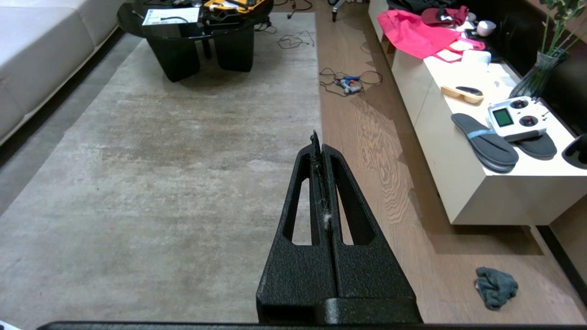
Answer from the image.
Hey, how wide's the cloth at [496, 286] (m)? 0.131 m.
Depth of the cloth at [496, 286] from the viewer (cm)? 101.4 cm.
